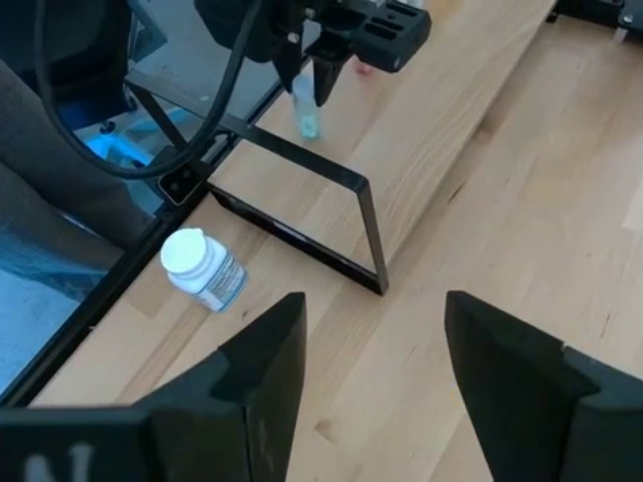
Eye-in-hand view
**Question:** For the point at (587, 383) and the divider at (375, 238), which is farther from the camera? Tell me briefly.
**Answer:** The divider at (375, 238).

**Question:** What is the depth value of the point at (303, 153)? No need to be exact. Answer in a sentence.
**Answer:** Its depth is about 25 cm.

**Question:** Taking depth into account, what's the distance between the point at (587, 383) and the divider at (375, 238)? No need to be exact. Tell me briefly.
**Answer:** Roughly 23 cm in a straight line.

